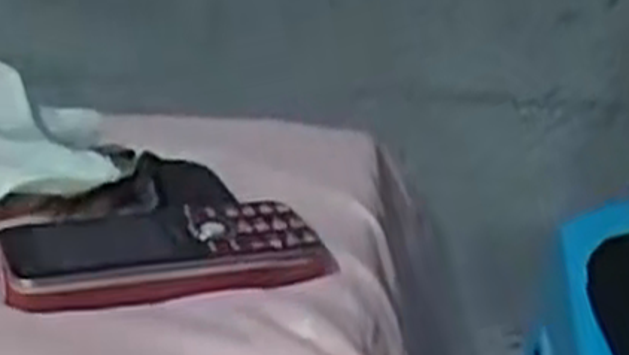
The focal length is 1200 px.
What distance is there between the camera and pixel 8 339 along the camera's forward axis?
1.334 ft

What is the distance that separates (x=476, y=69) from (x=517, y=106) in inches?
1.63

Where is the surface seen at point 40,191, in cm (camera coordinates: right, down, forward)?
(-11.6, 0.6, 50.3)

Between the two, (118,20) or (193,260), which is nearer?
(193,260)

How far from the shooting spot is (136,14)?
878 millimetres

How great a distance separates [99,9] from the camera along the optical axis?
2.782ft

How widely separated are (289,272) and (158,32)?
1.677ft

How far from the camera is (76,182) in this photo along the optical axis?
1.668 ft

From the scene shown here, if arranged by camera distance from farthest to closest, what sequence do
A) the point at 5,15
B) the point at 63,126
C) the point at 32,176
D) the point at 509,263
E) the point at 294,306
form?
1. the point at 509,263
2. the point at 5,15
3. the point at 63,126
4. the point at 32,176
5. the point at 294,306

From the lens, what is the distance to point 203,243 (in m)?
0.455

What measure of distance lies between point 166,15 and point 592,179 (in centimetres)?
34.9

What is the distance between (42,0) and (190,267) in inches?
16.47

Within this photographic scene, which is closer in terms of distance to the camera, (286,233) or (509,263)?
(286,233)

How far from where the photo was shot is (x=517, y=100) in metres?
0.872

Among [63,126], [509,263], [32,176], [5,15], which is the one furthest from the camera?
[509,263]

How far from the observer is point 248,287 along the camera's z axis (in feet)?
1.479

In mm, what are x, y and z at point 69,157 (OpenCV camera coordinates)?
(-106, -9, 518)

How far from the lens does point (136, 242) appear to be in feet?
1.471

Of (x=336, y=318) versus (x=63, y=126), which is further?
(x=63, y=126)

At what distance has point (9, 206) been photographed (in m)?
0.504

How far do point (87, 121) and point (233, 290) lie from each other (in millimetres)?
160

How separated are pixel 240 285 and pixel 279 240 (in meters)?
0.027

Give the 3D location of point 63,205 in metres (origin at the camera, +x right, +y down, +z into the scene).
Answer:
(-0.108, 0.012, 0.511)
